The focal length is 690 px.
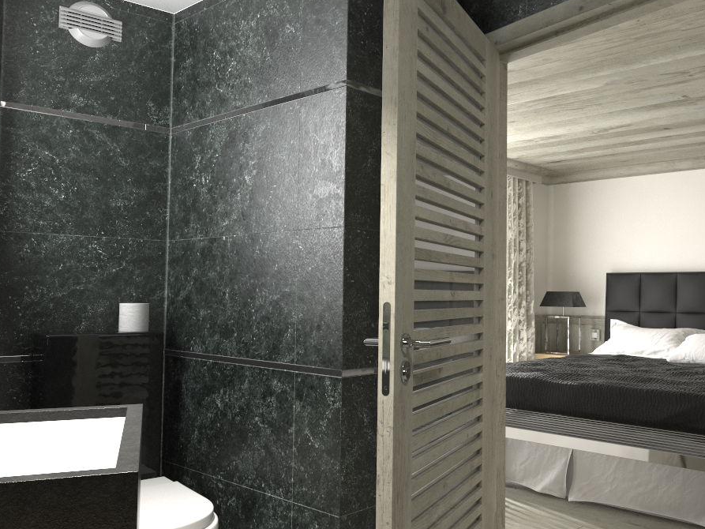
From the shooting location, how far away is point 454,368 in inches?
96.2

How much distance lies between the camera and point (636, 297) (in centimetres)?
701

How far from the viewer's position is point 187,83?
361 centimetres

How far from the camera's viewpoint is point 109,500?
128 centimetres

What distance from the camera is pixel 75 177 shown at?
3466 mm

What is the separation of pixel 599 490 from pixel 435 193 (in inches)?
116

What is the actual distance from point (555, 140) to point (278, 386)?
13.7 ft

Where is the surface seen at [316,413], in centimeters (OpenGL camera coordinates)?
(-14, -59, -277)

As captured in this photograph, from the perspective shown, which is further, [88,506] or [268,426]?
[268,426]

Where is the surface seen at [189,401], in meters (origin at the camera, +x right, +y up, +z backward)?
(-0.77, -0.66, -3.47)

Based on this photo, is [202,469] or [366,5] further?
[202,469]

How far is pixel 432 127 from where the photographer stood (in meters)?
2.32

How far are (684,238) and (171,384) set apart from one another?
5.43 m

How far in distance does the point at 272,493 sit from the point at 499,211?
1.54m

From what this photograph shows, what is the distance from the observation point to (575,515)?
4.15 meters

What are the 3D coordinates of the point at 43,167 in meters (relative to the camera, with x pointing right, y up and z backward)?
(-1.39, 0.44, -3.40)

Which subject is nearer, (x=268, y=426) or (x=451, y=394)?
(x=451, y=394)

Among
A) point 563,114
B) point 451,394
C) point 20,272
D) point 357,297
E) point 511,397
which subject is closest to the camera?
point 451,394

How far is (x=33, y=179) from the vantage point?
133 inches

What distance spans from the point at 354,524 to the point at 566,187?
19.8 ft

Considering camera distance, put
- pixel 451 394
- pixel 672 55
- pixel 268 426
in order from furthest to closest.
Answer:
pixel 672 55, pixel 268 426, pixel 451 394

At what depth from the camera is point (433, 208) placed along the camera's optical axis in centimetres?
233

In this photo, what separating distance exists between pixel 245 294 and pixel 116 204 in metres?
0.88
